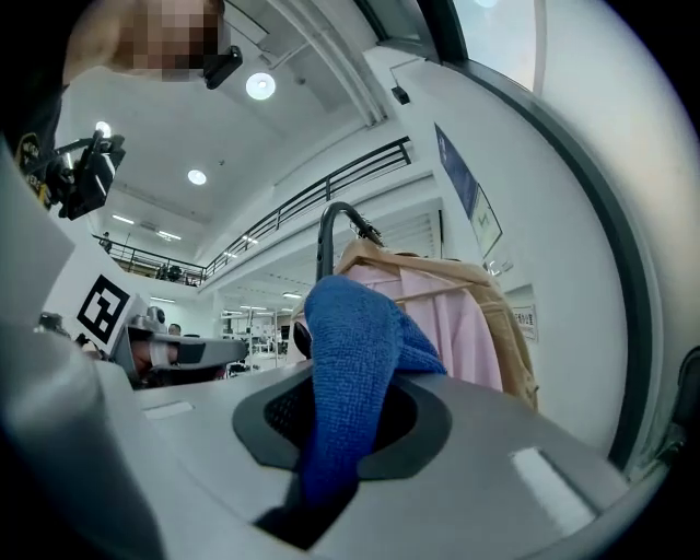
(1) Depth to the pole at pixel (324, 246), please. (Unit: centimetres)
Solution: 24.3
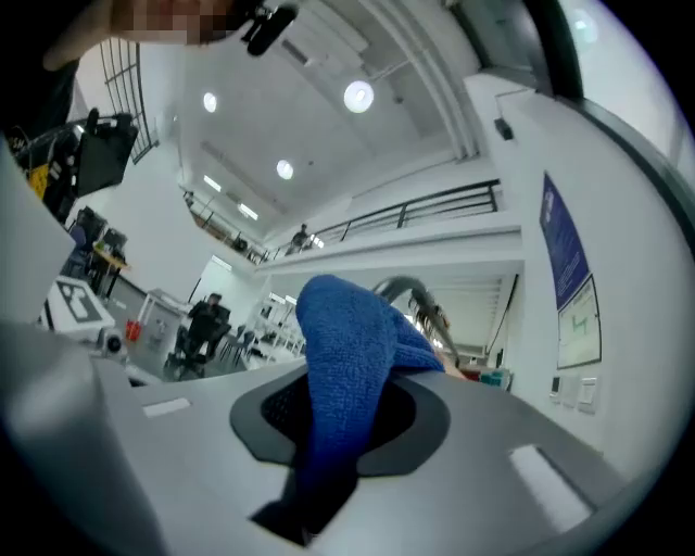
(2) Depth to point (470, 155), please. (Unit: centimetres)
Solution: 209.8
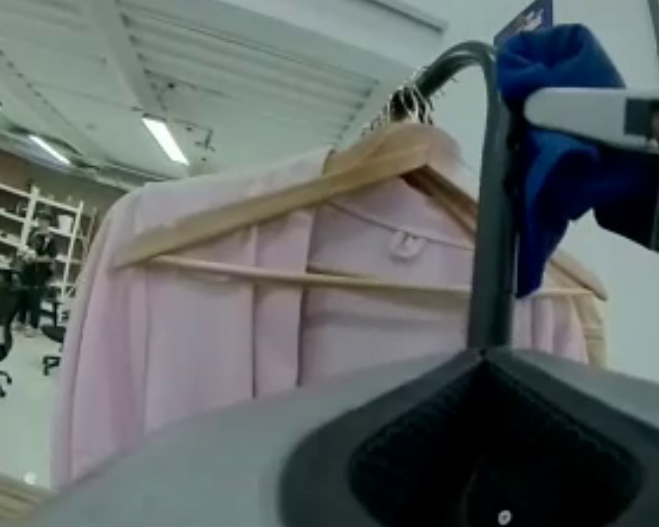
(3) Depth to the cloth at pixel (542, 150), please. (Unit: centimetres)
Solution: 15.9
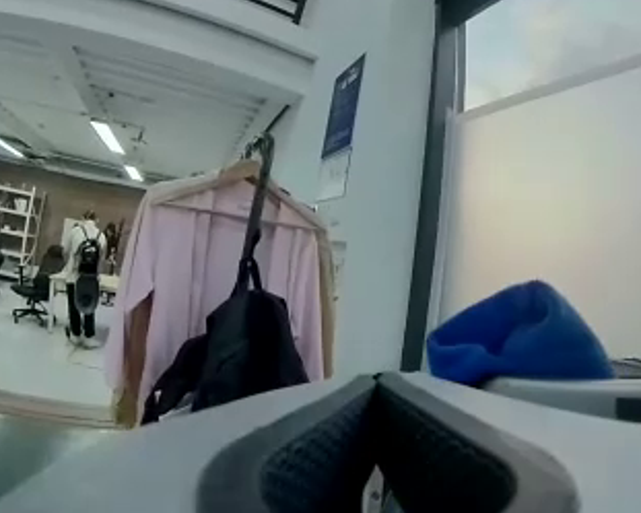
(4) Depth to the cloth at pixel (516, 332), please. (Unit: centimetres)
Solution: 12.9
